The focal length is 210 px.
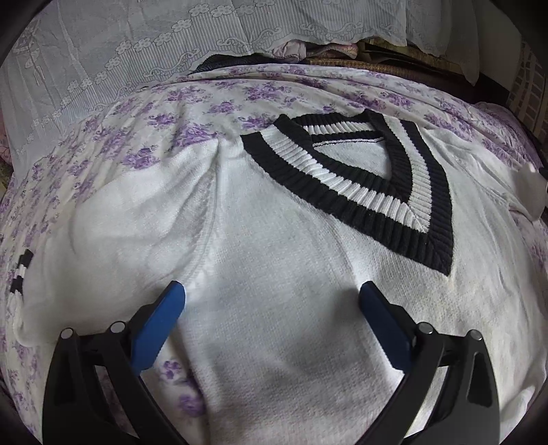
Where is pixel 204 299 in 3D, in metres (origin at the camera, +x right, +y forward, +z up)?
(-0.037, 0.109, -0.041)

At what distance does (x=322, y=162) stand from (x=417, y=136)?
15.9cm

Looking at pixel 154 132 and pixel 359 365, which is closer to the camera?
pixel 359 365

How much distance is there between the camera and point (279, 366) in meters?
0.09

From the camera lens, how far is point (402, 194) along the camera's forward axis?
15.3 cm

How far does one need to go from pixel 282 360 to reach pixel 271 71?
430 millimetres

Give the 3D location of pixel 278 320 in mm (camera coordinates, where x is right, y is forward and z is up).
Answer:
(4, 103, -51)

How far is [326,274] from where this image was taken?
0.12 metres

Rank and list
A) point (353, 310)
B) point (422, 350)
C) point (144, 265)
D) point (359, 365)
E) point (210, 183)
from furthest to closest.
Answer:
point (210, 183) → point (144, 265) → point (353, 310) → point (359, 365) → point (422, 350)

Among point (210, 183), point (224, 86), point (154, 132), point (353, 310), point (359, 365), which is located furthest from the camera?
point (224, 86)

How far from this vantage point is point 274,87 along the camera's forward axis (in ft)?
1.01

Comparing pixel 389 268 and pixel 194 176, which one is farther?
pixel 194 176

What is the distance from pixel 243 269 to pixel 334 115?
227 mm

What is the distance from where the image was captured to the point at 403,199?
0.15m

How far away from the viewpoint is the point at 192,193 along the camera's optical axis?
16.6cm

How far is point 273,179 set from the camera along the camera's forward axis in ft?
0.56

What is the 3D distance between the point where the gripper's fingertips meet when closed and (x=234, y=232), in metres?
0.04

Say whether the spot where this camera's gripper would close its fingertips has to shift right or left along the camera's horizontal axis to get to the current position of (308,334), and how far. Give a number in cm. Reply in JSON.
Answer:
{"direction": "right", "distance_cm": 2.0}

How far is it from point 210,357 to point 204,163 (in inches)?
6.44

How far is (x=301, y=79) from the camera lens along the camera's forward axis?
0.992 ft

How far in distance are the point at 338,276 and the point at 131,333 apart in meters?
0.11

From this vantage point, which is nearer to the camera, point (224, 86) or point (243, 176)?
point (243, 176)

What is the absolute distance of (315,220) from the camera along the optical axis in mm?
142

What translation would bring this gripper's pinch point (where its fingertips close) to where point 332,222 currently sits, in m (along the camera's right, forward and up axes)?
(0.041, 0.007, 0.037)

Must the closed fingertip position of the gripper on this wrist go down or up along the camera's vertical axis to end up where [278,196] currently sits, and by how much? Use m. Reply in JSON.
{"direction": "up", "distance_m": 0.057}

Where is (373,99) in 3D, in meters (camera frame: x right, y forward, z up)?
(0.164, 0.264, 0.202)

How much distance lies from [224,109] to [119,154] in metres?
0.17
